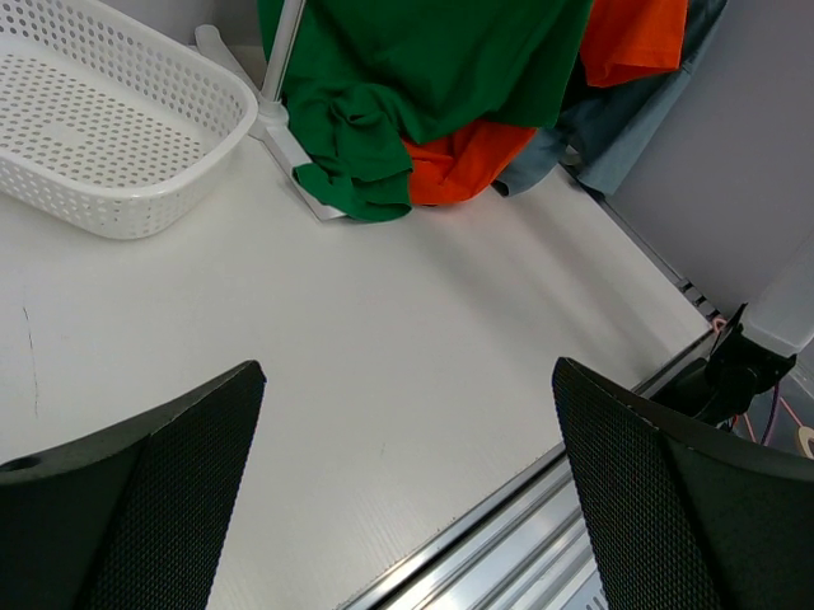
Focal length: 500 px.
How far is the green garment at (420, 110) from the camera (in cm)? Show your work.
True size ≈ 33.9 cm
Opposite edges: (289, 110), (558, 110)
Apparent size = 558 − 289 = 269 px
Depth = focal length × true size ÷ apparent size = 500 × 33.9 ÷ 269 = 63.0 cm
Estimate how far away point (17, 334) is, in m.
0.389
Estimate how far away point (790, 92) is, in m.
0.672
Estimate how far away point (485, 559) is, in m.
0.412
